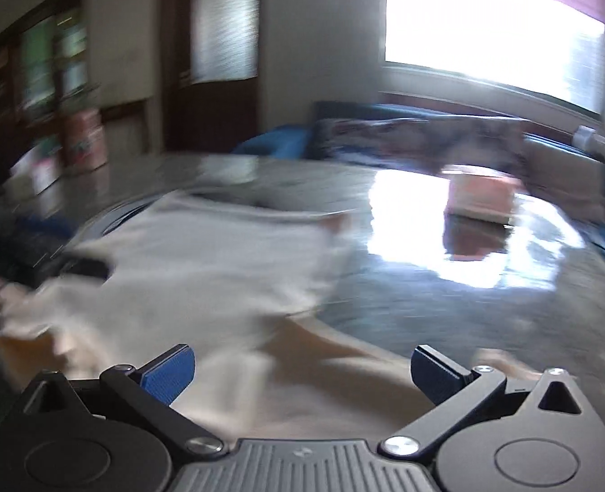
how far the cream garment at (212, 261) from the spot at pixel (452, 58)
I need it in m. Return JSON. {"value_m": 2.788}
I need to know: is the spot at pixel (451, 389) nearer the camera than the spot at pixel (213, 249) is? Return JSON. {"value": true}
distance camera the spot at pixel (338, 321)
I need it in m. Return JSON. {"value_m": 0.252}
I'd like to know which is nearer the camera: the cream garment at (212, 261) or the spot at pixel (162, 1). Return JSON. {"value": "cream garment at (212, 261)"}
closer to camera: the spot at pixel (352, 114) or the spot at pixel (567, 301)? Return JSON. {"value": "spot at pixel (567, 301)"}
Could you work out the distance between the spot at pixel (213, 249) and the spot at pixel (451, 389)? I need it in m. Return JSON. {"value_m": 0.297}
